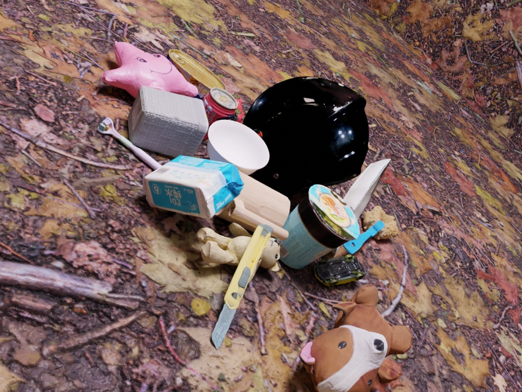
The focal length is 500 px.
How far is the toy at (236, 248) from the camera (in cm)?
75.8
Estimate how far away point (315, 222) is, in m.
0.781
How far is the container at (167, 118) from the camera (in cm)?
87.1
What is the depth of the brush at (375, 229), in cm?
101.7
